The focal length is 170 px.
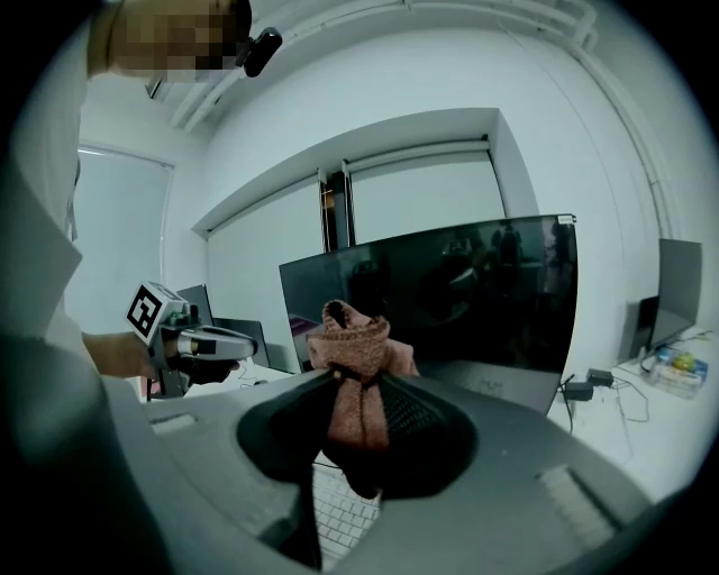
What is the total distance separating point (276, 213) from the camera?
0.904 metres

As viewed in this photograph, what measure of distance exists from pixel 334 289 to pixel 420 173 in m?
0.705

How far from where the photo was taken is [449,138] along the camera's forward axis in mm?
578

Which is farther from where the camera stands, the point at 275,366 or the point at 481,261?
the point at 275,366

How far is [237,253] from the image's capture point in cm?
105.1

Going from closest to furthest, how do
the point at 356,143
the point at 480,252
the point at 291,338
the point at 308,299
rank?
1. the point at 480,252
2. the point at 308,299
3. the point at 356,143
4. the point at 291,338

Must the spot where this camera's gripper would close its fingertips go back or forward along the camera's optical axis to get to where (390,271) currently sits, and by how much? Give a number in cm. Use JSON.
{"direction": "forward", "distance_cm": 17.8}

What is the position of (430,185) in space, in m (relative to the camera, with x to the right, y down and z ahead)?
(0.319, -0.458, 0.668)

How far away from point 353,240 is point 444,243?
24.35 inches

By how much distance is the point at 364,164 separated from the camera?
732 mm

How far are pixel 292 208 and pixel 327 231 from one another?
0.268 m

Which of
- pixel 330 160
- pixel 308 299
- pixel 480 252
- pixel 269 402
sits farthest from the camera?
pixel 330 160

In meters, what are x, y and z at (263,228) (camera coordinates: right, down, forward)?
(-0.607, -0.366, 0.948)

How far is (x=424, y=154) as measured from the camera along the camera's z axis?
25.50 inches

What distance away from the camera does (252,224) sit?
38.73 inches

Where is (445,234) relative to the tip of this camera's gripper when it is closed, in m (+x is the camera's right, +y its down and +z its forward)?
(0.132, -0.131, 0.122)

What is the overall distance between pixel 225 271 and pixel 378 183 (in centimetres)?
126.4

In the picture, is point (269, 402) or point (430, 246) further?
point (430, 246)

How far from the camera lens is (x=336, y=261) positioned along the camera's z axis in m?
0.345

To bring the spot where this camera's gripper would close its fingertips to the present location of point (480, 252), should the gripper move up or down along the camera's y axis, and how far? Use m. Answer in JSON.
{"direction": "up", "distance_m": 0.102}

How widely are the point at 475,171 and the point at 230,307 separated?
5.769ft

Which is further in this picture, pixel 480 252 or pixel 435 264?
pixel 435 264

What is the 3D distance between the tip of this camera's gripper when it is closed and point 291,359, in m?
1.015

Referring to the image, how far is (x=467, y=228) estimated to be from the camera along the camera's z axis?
0.210 meters

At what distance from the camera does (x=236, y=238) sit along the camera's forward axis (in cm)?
105.1

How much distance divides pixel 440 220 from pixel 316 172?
0.693m

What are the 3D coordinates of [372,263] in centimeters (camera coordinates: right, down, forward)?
(2.2, -4.2, 30.1)
